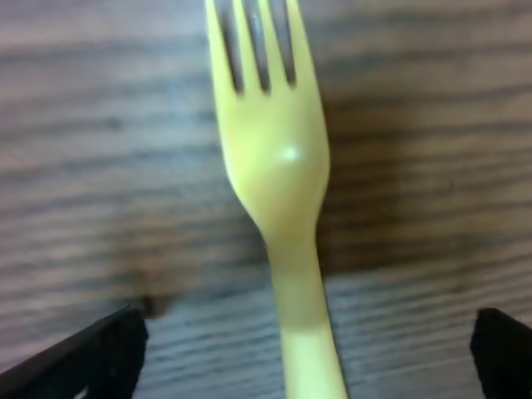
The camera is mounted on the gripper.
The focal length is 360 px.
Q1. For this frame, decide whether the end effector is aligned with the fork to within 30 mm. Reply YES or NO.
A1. NO

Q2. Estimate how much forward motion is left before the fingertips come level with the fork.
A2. 12 mm

